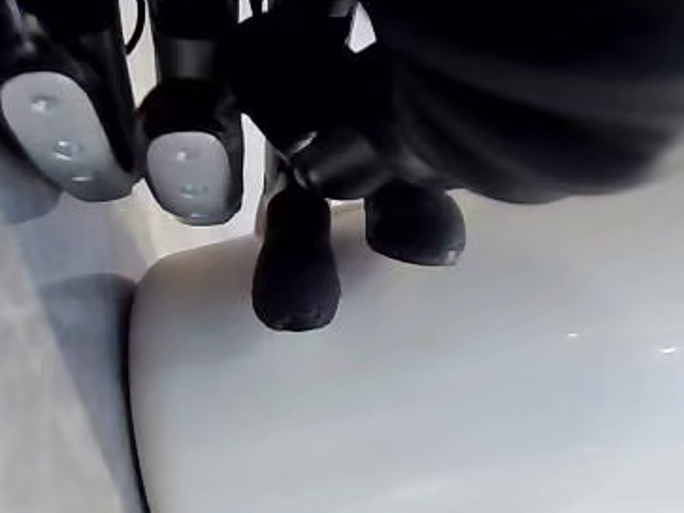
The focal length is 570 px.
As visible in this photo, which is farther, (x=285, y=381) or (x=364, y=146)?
(x=285, y=381)

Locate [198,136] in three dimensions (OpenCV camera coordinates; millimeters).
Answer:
(-23, -19, 89)

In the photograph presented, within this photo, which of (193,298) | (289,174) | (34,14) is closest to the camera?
(34,14)

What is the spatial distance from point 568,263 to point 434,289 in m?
0.024

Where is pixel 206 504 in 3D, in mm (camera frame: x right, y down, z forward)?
(-26, 47, 108)

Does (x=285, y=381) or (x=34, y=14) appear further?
(x=285, y=381)

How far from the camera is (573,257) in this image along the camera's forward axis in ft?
0.369

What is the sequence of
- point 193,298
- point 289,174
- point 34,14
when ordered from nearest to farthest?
point 34,14, point 289,174, point 193,298

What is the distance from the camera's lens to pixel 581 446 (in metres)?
0.109

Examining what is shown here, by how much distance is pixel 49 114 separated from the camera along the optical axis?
8.1 cm

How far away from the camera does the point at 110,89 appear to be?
0.085 m

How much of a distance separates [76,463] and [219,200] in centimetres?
5.1

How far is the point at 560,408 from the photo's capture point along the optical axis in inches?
4.23

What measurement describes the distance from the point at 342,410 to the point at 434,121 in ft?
0.196

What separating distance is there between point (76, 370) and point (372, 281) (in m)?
0.057

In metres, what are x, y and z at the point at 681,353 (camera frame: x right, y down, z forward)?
(0.057, 0.016, 0.106)

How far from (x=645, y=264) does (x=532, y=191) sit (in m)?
0.052

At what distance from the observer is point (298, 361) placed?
0.108 meters

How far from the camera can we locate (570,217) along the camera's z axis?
0.116 metres

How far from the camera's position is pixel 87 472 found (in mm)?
88

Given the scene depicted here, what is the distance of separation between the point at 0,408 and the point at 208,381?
47mm

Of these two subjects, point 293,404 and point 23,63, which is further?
point 293,404

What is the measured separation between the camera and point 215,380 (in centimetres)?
11.0
